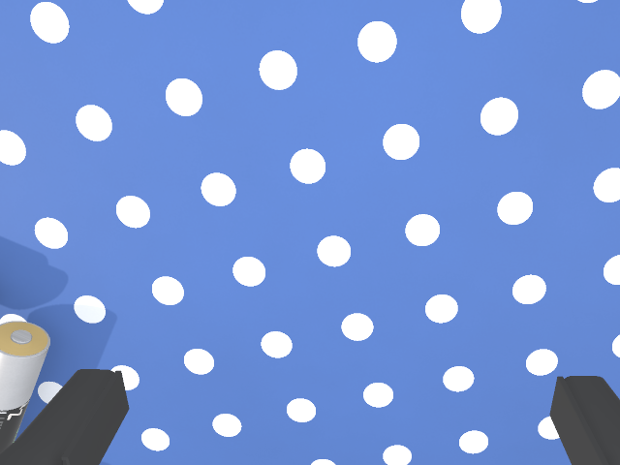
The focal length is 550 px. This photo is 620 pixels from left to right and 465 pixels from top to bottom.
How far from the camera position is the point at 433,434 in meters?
0.232

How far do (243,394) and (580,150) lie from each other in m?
0.164

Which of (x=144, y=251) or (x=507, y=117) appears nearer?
(x=507, y=117)

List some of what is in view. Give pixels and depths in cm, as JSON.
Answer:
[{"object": "battery", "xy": [1, 391], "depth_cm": 21.9}]

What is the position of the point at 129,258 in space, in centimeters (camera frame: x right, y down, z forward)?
(-6.9, 1.0, 21.5)

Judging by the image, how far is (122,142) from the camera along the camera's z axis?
0.649ft

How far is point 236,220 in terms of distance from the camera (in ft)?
0.671

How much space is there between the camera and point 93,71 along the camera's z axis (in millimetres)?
190

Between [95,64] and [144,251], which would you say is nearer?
[95,64]

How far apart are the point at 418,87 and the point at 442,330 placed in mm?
95

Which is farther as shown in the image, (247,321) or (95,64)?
(247,321)

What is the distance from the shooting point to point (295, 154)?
193mm

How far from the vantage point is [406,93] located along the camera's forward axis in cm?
18.1

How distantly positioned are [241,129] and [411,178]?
62 mm

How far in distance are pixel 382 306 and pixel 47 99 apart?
0.462 feet

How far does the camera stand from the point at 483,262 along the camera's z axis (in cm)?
20.0

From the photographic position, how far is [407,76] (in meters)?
0.179

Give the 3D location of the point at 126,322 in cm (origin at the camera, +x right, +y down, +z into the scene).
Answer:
(-7.4, 3.6, 22.6)
